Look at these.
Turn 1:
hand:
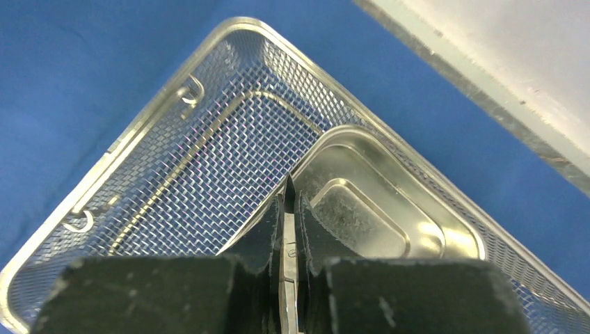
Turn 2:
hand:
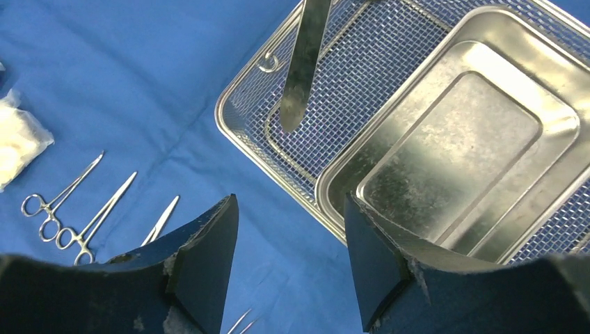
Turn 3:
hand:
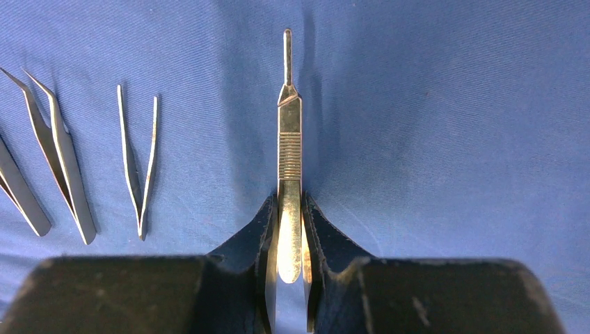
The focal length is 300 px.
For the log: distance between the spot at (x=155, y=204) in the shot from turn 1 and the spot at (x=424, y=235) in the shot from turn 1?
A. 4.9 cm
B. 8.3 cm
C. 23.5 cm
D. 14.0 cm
C
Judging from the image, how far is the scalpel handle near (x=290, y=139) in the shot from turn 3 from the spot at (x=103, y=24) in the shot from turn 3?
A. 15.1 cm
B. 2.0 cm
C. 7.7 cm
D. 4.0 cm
C
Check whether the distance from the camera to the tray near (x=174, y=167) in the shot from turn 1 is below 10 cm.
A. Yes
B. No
B
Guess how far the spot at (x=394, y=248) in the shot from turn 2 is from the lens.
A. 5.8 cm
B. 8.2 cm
B
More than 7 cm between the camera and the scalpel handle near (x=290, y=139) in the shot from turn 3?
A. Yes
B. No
A
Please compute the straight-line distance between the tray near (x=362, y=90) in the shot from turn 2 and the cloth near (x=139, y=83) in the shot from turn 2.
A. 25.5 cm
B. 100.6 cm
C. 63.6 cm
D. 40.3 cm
A
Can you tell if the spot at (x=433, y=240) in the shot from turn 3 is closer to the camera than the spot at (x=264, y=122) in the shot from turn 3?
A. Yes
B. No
B
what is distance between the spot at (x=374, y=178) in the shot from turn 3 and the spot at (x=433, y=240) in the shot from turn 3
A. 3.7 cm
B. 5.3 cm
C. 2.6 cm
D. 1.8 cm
B
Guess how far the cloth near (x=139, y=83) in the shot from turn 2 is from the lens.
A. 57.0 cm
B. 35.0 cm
B
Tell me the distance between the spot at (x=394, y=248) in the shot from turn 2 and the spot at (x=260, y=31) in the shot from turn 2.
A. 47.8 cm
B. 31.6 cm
B
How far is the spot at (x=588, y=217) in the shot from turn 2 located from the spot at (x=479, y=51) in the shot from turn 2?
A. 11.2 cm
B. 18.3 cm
B
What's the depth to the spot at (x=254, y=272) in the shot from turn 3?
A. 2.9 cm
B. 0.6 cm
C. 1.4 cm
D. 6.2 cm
D
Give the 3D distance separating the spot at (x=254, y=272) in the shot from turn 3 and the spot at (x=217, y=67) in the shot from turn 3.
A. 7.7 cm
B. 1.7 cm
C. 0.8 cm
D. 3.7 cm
A
